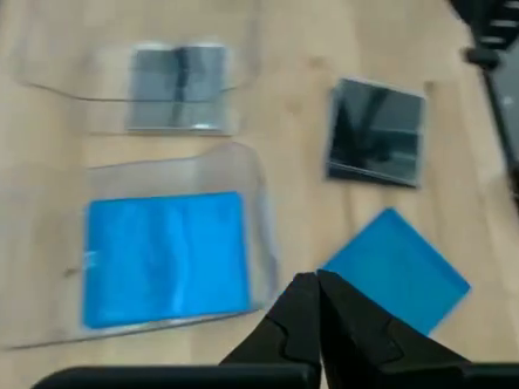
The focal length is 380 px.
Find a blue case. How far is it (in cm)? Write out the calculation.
Pixel: (389, 263)
Edge pixels: (356, 235), (440, 320)
Span in pixels = √((440 − 356)² + (320 − 235)²) = 120 px
True span ≈ 13.7 cm
Distance = focal length × true span ÷ span in pixels = 380 × 13.7 ÷ 120 = 43.4 cm
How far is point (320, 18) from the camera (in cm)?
58.9
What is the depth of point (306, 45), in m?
0.568
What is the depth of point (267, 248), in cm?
45.5
